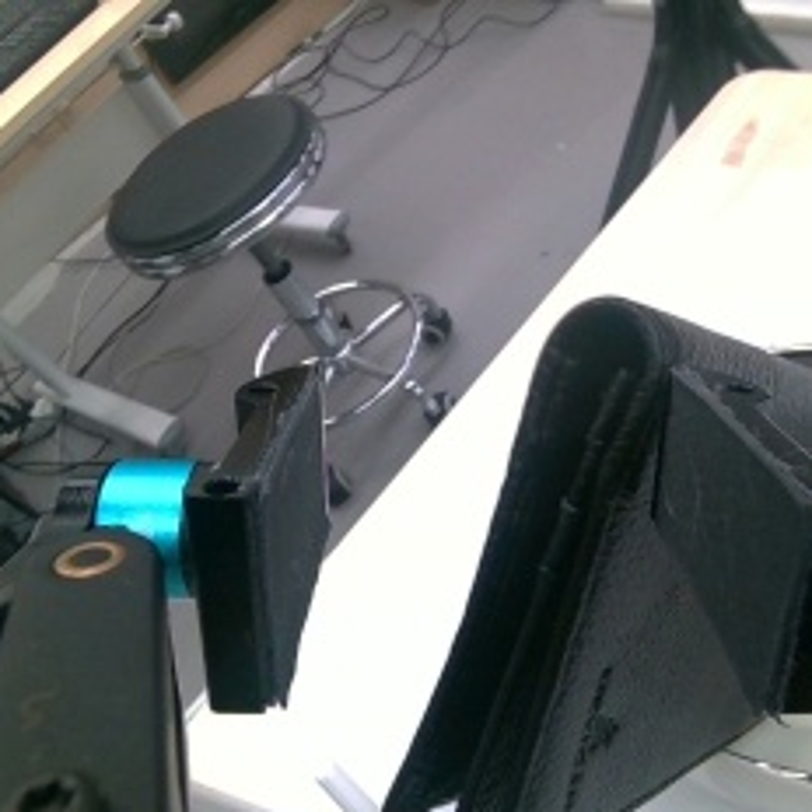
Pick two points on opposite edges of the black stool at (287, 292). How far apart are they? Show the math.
Actual size ≈ 51.7 cm
Edge pixels: (178, 130), (366, 408)
Size in pixels = √((366 - 178)² + (408 - 130)²) = 336 px
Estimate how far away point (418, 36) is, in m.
2.136
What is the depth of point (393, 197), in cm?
171.2
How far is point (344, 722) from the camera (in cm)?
33.2
